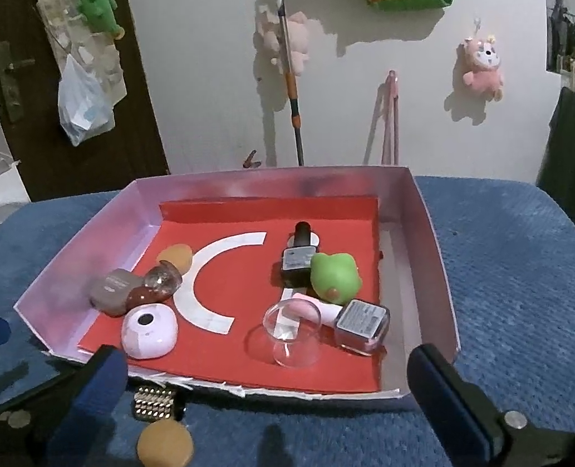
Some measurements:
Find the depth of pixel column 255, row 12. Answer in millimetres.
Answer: Roughly 1134 mm from the viewpoint.
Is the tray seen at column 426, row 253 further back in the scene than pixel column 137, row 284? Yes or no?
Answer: no
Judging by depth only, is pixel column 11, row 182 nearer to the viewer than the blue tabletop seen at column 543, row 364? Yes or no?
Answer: no
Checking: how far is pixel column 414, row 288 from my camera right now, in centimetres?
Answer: The camera is 27.9 cm from pixel column 414, row 288.
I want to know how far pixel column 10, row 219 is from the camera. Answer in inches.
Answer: 20.8 in, roughly.
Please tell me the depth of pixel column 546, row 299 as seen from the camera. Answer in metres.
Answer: Maybe 0.242 m.
